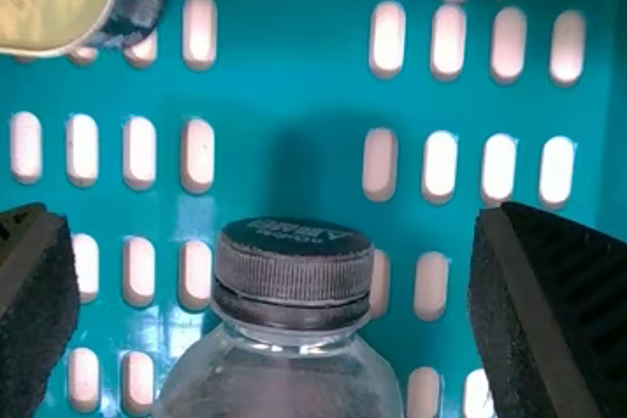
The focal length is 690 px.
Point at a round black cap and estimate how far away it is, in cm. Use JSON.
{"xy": [287, 273], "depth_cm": 15.7}
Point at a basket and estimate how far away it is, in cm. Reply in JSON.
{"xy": [306, 85], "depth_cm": 20.9}
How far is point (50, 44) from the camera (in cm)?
15.7
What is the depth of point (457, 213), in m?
0.213
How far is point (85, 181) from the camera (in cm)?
21.3
